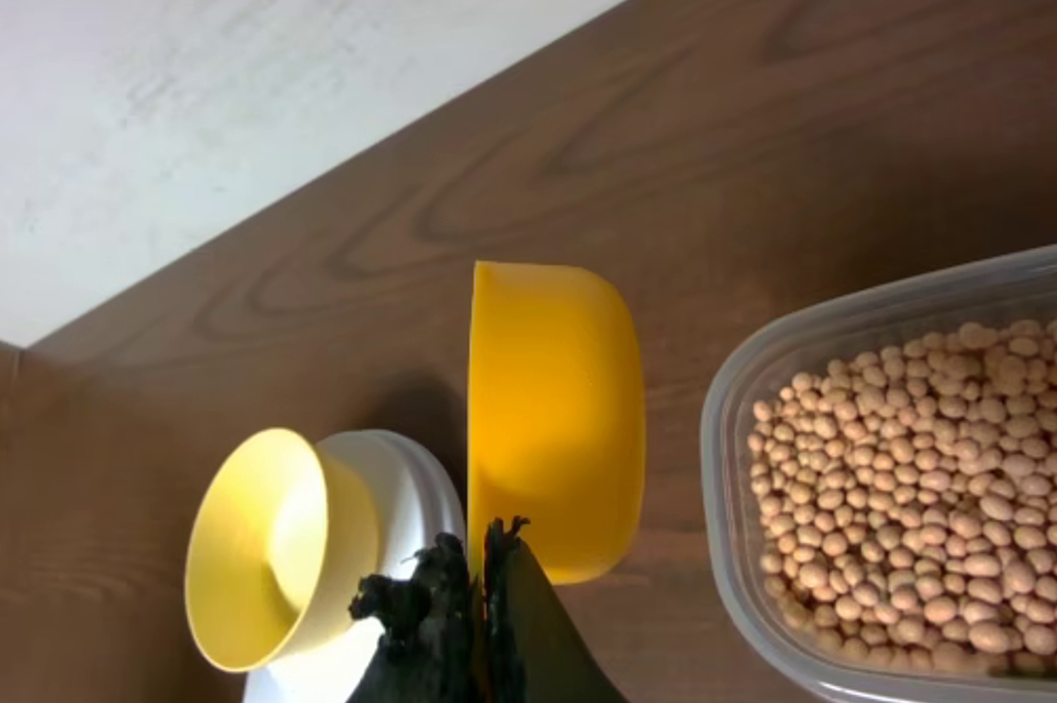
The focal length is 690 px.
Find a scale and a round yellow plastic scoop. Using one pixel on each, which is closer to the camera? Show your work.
Scale: pixel (297, 689), depth: about 37.1 cm
Round yellow plastic scoop: pixel (554, 363), depth: about 11.4 cm
Depths: 11.4 < 37.1
Closer to the camera: round yellow plastic scoop
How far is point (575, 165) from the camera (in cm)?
40.7
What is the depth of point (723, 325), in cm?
31.1
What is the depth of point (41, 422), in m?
0.85
